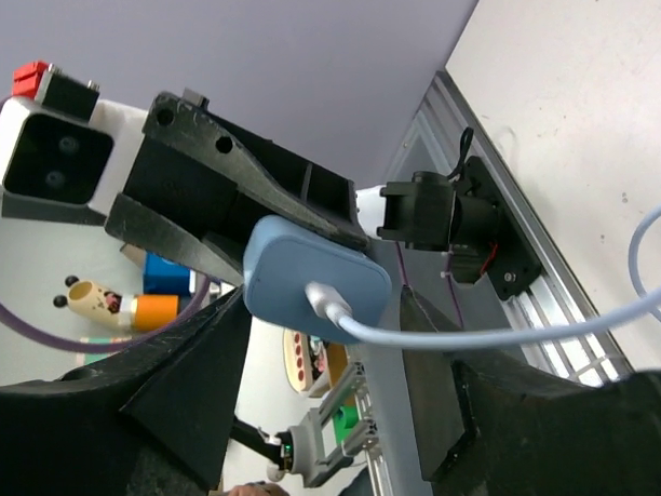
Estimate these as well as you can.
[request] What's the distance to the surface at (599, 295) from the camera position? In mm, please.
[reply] 393 mm.
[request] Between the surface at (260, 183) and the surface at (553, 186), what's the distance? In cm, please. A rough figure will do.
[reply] 39 cm.
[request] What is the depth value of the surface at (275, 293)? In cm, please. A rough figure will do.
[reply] 12 cm.
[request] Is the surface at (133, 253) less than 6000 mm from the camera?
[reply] Yes.
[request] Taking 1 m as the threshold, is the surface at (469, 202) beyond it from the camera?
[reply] No.
